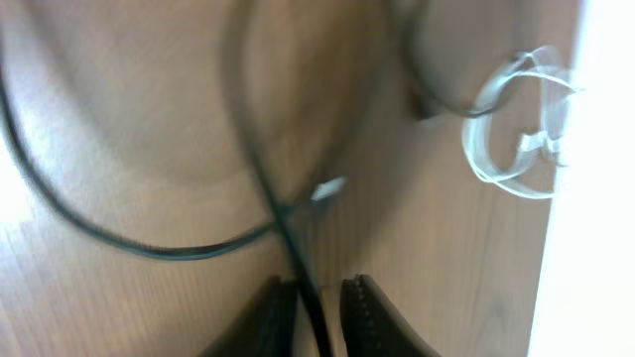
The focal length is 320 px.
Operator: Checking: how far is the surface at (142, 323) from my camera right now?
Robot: The depth is 7.8 in.
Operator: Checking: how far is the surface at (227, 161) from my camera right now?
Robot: The depth is 7.6 in.
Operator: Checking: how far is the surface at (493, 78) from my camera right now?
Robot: The depth is 11.1 in.
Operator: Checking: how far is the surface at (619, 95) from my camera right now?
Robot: The depth is 13.3 in.
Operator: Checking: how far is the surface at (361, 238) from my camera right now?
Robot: The depth is 10.3 in.
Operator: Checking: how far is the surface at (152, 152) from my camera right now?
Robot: The depth is 6.9 in.
